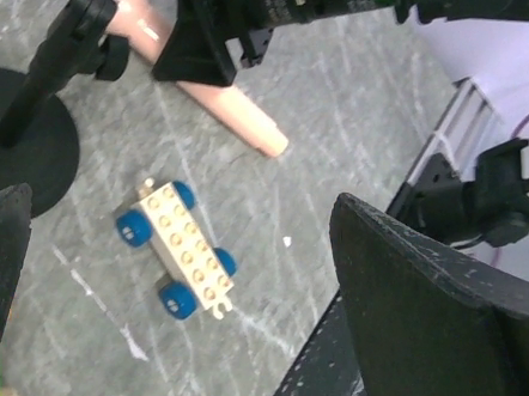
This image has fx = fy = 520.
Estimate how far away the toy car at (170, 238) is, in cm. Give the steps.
True size: about 11.7 cm
Opposite edges: (140, 188), (220, 318)
Apparent size = sqrt((220 - 140)^2 + (318 - 188)^2) = 153 px
Depth = focal length * true size / apparent size = 520 * 11.7 / 153 = 39.8 cm
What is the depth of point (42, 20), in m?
0.42
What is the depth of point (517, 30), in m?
0.71
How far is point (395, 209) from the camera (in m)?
0.58
